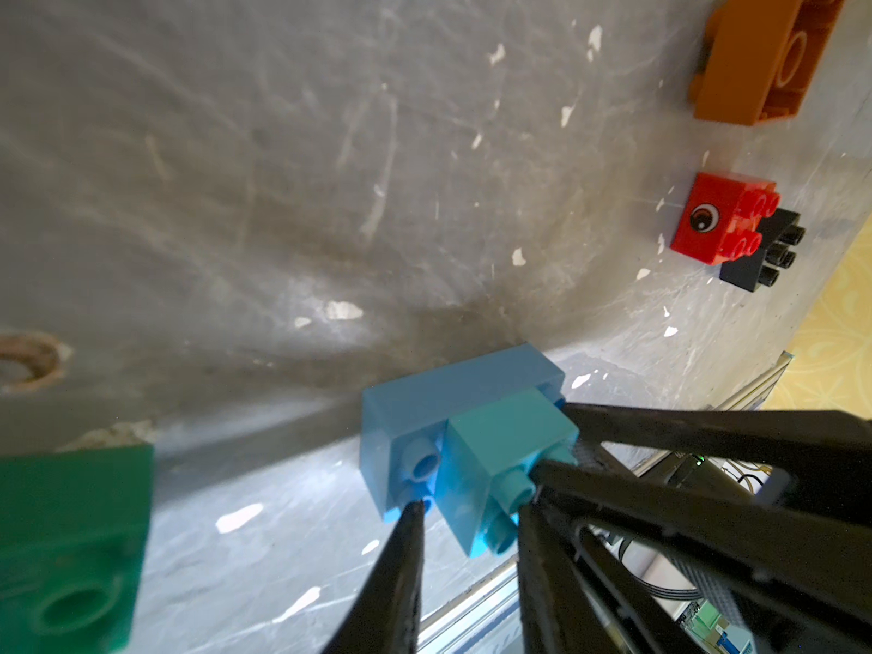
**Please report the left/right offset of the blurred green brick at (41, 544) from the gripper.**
65 millimeters left

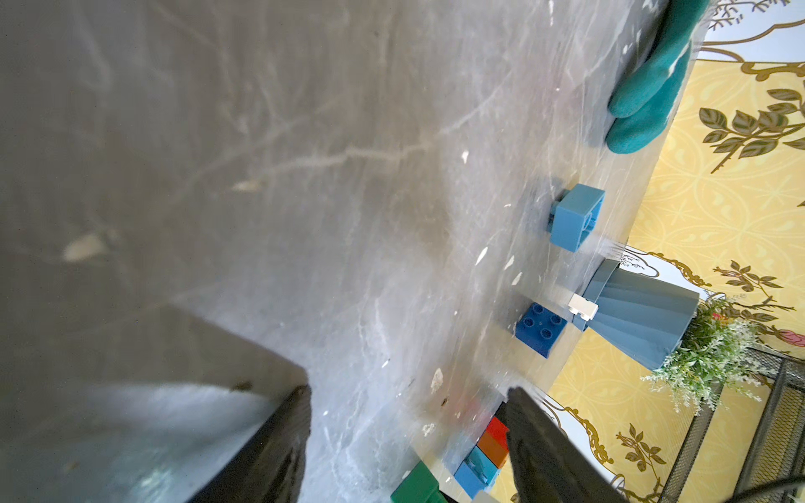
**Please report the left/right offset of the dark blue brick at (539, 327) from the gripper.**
122 millimeters right

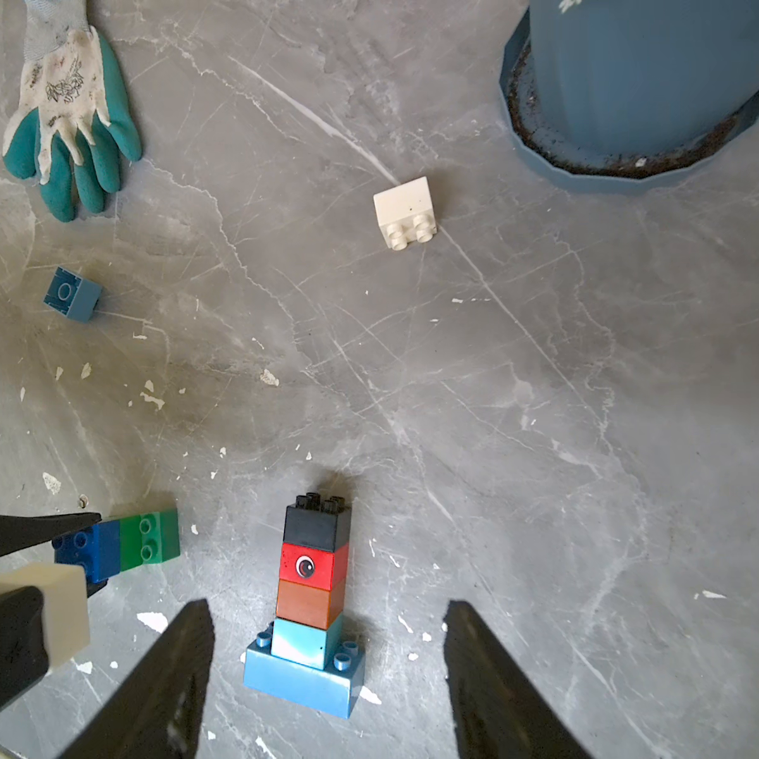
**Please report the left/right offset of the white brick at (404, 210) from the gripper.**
48 millimeters right

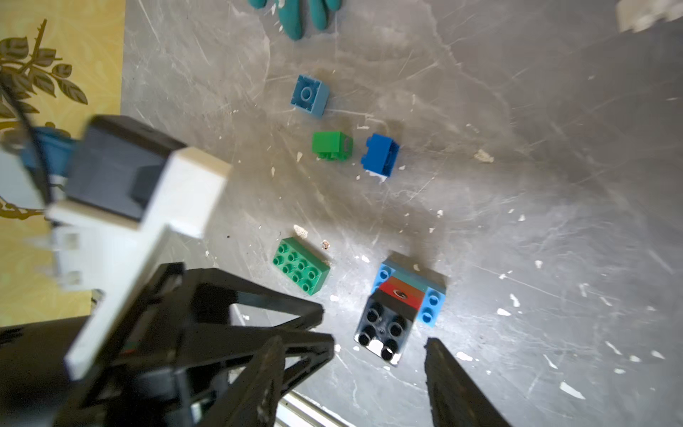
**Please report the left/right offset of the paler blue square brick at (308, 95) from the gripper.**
47 millimeters left

